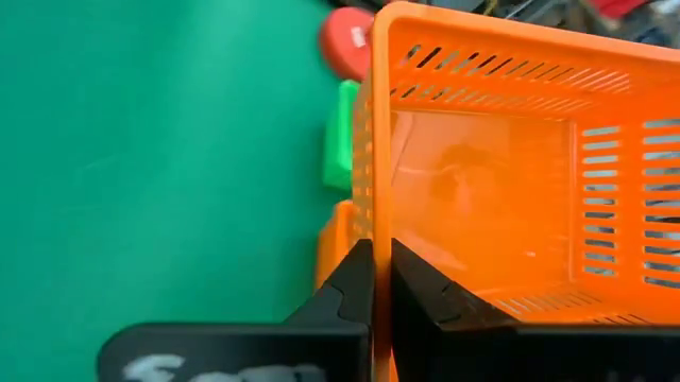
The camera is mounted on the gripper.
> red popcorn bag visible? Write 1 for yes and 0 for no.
0
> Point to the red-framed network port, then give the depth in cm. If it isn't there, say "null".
null
> Determine whether pixel (251, 109) is located at a distance greater than 60 cm from the camera. Write 1 for yes and 0 for no.
0
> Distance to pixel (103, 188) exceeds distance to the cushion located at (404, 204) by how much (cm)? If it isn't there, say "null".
null
> Can you see an orange-red basket? Write 1 for yes and 0 for no.
1
